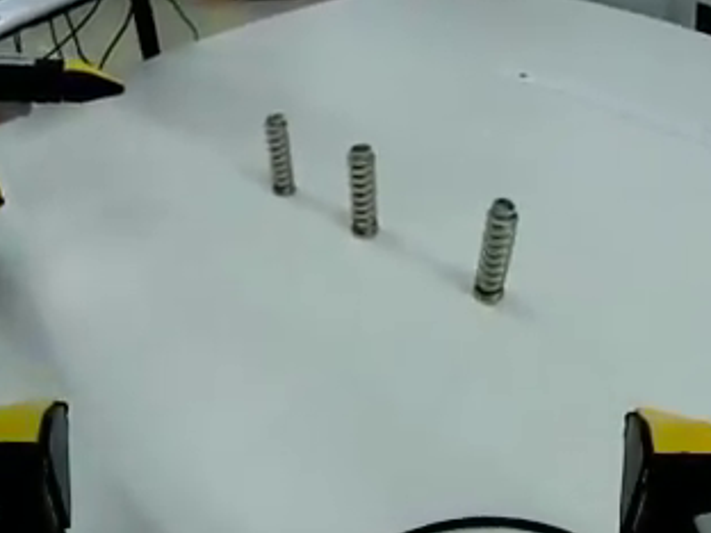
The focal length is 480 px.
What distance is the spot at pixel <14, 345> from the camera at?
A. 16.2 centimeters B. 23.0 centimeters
B
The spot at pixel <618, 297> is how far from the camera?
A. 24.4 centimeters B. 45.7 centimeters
A
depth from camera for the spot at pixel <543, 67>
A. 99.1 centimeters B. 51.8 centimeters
B
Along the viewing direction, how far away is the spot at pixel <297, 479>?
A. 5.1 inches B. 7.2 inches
B
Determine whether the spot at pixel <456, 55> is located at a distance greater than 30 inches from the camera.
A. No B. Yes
A
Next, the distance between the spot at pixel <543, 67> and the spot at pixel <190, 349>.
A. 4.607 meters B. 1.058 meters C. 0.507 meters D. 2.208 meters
C
